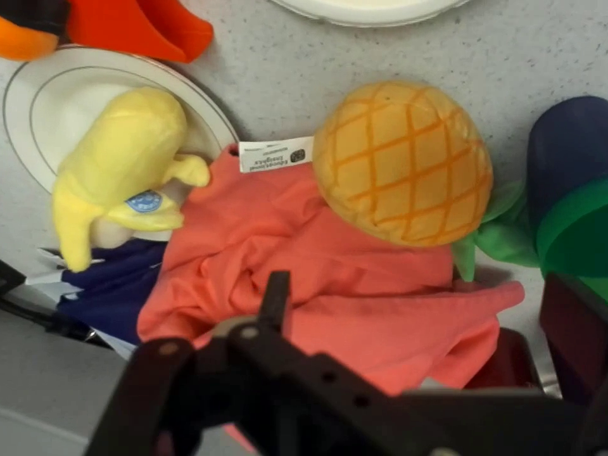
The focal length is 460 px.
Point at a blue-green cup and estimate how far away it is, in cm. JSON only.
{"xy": [603, 146], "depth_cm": 21.7}
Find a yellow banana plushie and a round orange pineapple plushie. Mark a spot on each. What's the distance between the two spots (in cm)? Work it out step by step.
Yellow banana plushie: at (125, 151), depth ≈ 24.9 cm
Round orange pineapple plushie: at (403, 164), depth ≈ 22.4 cm
Gap in the image plane ≈ 14.5 cm
Depth gap = 24.9 - 22.4 = 2.5 cm
Total distance = sqrt(gap in the image plane^2 + depth gap^2) = sqrt(14.5^2 + 2.5^2) = 14.7 cm
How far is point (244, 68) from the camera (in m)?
0.270
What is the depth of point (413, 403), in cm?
8.9
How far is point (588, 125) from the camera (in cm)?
23.7
